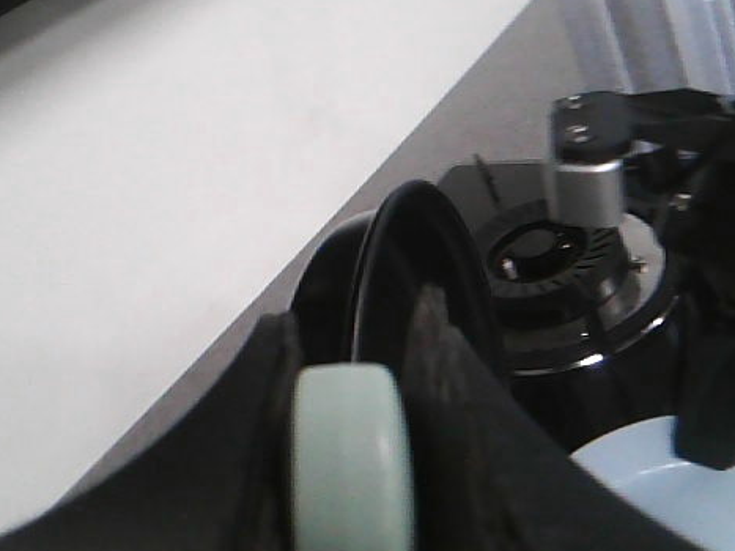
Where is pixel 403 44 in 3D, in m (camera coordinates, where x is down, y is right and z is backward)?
(-0.248, 0.039, -0.814)

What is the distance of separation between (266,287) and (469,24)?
1.402 feet

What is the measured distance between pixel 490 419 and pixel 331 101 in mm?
676

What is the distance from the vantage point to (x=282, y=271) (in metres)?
0.71

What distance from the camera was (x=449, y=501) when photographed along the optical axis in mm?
88

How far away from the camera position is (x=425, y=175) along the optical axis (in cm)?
77.1

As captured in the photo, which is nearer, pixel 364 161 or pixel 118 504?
pixel 118 504

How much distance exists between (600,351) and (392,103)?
0.43 metres

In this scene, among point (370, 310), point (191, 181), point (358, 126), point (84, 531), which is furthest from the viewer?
point (358, 126)

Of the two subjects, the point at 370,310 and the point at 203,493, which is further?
the point at 370,310

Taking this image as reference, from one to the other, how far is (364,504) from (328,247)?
0.10 m

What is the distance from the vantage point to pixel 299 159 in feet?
2.35

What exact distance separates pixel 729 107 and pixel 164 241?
17.91 inches

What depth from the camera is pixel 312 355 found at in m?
0.15

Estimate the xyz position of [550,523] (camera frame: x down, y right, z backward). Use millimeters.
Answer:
(21, 16, -70)

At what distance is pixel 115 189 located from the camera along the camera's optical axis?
578 millimetres

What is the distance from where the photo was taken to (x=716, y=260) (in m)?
0.27

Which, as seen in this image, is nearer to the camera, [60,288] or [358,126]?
[60,288]

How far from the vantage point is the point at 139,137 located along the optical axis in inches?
23.17

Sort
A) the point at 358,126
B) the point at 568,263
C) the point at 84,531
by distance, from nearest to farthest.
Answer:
the point at 84,531 < the point at 568,263 < the point at 358,126

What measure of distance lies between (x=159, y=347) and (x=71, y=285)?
9.2cm

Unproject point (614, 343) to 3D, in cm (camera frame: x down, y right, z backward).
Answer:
(4.0, 14.5, -46.3)

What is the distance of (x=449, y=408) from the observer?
0.10 m
